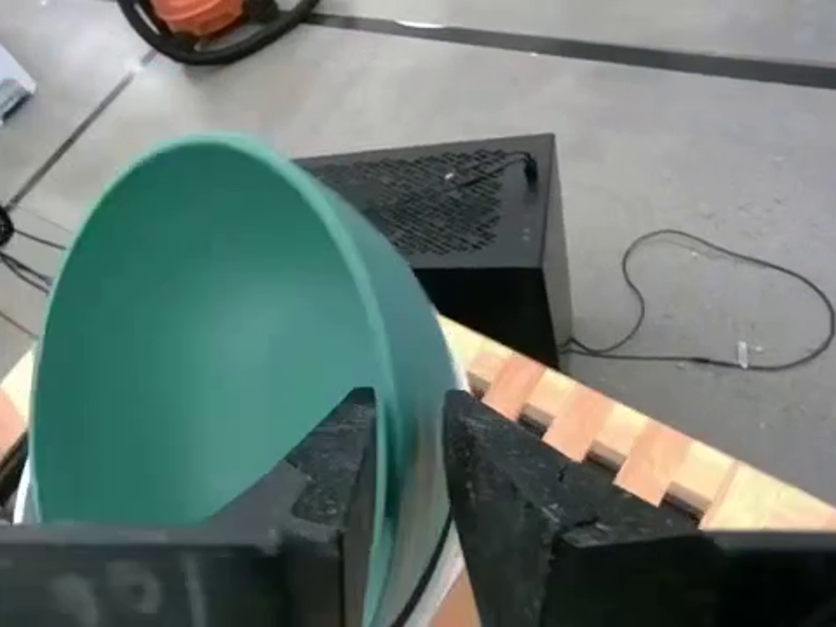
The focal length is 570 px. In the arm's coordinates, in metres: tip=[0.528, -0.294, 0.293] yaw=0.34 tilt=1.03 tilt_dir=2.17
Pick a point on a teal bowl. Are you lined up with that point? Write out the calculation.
Teal bowl: pixel (241, 307)
Where the gripper would land if lowered vertically: (411, 412)
Offset right in the image ≈ -0.064 m
Offset up in the image ≈ 0.062 m
Image right, in the arm's axes = (cos(yaw), sin(yaw)) = (cos(0.34), sin(0.34)) = (0.943, 0.333)
Image up, in the arm's axes = (-sin(yaw), cos(yaw)) = (-0.333, 0.943)
Move = offset right * image right + offset up * image up = -0.064 * (0.943, 0.333) + 0.062 * (-0.333, 0.943) = (-0.081, 0.037) m
Target = tip + move = (0.528, -0.294) + (-0.081, 0.037) = (0.447, -0.257) m
Length of the move = sqrt((-0.081)^2 + 0.037^2) = 0.089 m
Lined up (within 0.02 m)? 0.089 >= 0.02, so no
